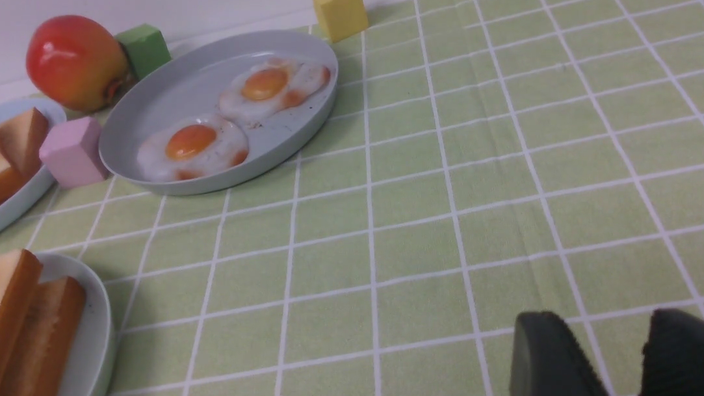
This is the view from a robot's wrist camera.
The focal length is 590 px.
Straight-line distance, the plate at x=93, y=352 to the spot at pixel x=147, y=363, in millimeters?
36

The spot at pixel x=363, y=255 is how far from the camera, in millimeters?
325

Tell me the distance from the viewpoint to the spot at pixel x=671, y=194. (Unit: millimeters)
299

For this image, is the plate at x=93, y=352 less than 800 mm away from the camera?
yes

